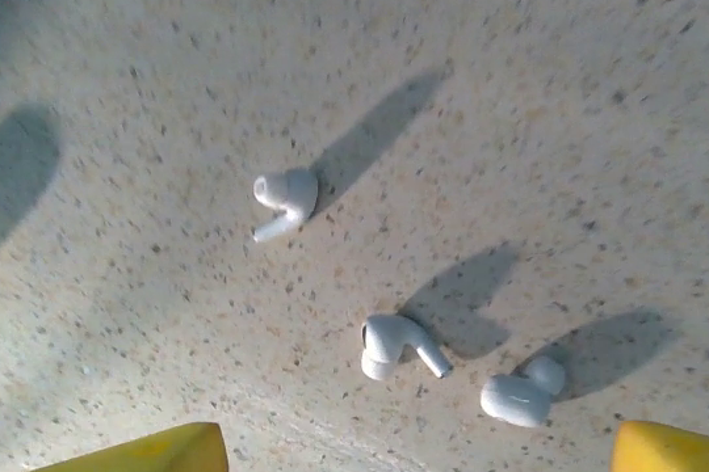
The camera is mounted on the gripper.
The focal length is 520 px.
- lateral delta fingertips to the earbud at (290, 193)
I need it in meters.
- 0.042 meters left
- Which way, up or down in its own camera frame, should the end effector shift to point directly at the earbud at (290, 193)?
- up
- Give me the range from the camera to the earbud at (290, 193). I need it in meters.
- 0.175 meters
